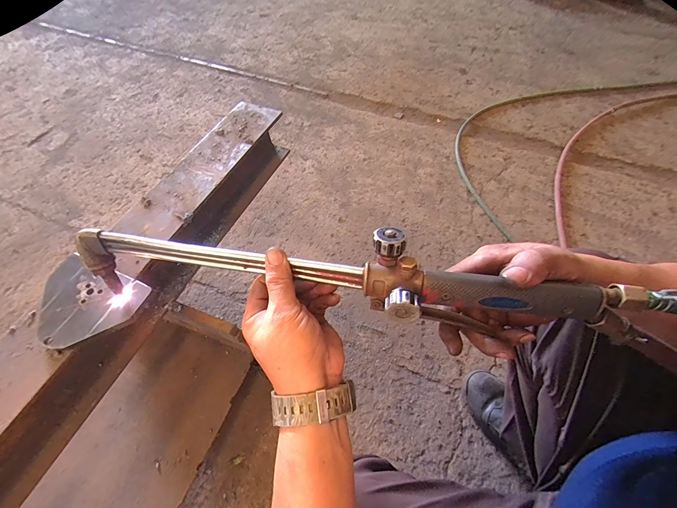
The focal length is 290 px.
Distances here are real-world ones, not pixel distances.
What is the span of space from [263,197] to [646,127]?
131.2 centimetres

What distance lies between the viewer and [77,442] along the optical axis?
0.506m

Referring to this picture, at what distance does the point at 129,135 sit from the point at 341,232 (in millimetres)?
943

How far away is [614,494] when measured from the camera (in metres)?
0.261

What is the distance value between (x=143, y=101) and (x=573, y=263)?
158.2cm

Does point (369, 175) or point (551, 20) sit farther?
point (551, 20)

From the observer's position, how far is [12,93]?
124.0 centimetres

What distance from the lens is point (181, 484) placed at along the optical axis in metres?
0.478

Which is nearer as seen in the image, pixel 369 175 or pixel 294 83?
pixel 369 175

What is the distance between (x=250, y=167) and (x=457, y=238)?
2.066 ft

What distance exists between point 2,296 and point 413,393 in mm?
1134

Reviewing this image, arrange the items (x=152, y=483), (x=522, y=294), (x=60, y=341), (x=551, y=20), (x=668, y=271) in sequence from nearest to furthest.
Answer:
(x=522, y=294) < (x=668, y=271) < (x=60, y=341) < (x=152, y=483) < (x=551, y=20)

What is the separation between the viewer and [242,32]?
152.2cm

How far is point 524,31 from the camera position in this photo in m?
1.309

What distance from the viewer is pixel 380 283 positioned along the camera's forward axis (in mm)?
245

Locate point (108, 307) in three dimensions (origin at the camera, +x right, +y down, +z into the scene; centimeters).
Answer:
(-28.4, 6.6, 35.6)

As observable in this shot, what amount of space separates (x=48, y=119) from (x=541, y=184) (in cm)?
188.2

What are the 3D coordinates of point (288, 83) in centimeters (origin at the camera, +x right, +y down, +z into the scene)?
(-23.1, -78.0, 132.2)

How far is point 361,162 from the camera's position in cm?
106.8

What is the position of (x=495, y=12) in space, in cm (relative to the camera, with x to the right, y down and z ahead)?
(78.5, -121.0, 144.5)

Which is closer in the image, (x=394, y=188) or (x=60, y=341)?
(x=60, y=341)

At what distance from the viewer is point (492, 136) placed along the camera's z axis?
3.483 ft

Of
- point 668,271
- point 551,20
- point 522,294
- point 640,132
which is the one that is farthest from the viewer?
point 551,20
